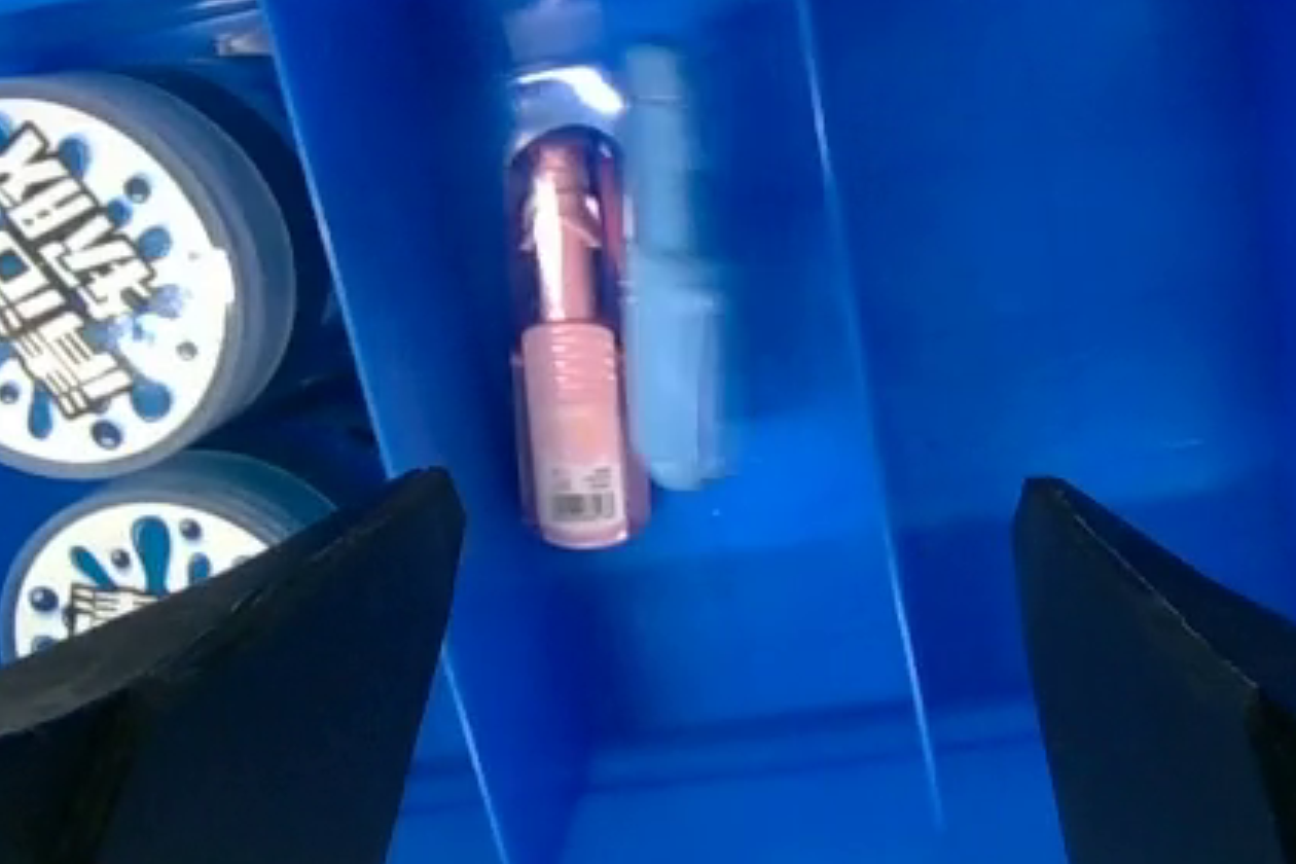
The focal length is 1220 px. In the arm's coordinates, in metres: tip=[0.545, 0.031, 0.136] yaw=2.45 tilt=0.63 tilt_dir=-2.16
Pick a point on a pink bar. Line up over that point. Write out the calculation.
Pink bar: pixel (572, 353)
Spot straight below the gripper: (792, 317)
Error right in the image: about -0.042 m
Error up in the image: about -0.005 m
Image right, in the arm's axes = (cos(yaw), sin(yaw)) = (cos(2.45), sin(2.45)) = (-0.770, 0.638)
Image up, in the arm's axes = (-sin(yaw), cos(yaw)) = (-0.638, -0.770)
Move = error right * image right + error up * image up = -0.042 * (-0.770, 0.638) + (-0.005) * (-0.638, -0.770) = (0.036, -0.023) m
Target = tip + move = (0.545, 0.031) + (0.036, -0.023) = (0.581, 0.008) m
Length of the move = sqrt(0.036^2 + (-0.023)^2) = 0.043 m
Lined up to begin with (within 0.02 m)? 0.043 >= 0.02, so no
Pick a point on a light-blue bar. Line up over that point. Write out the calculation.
Light-blue bar: pixel (680, 313)
Spot straight below the gripper: (792, 317)
Error right in the image: about -0.021 m
Error up in the image: about 0.003 m
Image right, in the arm's axes = (cos(yaw), sin(yaw)) = (cos(2.45), sin(2.45)) = (-0.770, 0.638)
Image up, in the arm's axes = (-sin(yaw), cos(yaw)) = (-0.638, -0.770)
Move = error right * image right + error up * image up = -0.021 * (-0.770, 0.638) + 0.003 * (-0.638, -0.770) = (0.014, -0.016) m
Target = tip + move = (0.545, 0.031) + (0.014, -0.016) = (0.559, 0.015) m
Length of the move = sqrt(0.014^2 + (-0.016)^2) = 0.021 m
Lined up to begin with (within 0.02 m)? 0.021 >= 0.02, so no
